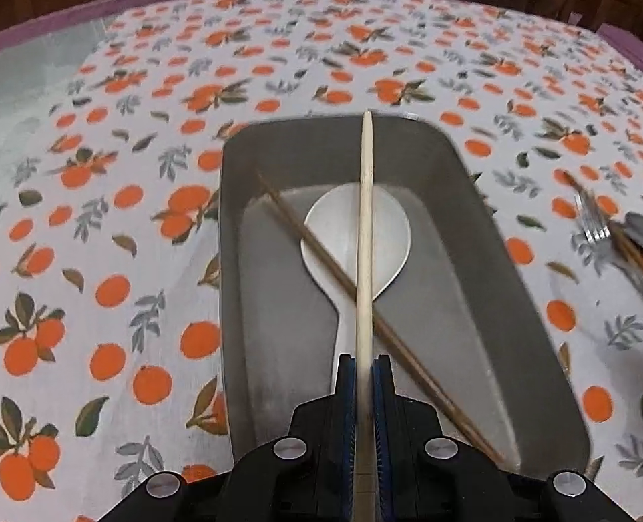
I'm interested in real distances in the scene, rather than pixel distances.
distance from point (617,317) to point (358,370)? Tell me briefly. About 7.4 inches, straight-line.
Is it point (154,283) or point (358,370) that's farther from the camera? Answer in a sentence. That's point (154,283).
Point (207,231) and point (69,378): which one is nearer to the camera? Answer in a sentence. That's point (69,378).
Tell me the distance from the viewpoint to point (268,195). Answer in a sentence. That's 9.4 inches.
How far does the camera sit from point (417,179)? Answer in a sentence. It's 9.7 inches away.
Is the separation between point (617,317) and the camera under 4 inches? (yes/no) no
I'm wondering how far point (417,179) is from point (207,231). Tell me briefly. About 5.2 inches, straight-line.
